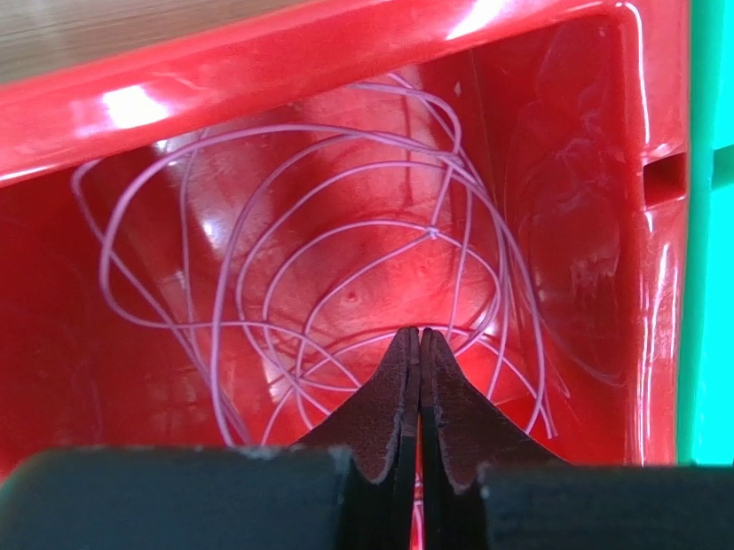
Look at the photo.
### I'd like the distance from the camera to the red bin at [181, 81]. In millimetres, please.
67 millimetres

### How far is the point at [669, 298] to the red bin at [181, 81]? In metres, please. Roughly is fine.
0.08 metres

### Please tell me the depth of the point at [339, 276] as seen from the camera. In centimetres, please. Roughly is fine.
17 centimetres

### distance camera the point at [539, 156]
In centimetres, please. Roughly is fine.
12 centimetres

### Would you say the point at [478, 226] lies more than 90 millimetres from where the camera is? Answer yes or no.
yes

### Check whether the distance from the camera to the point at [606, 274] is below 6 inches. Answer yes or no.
yes

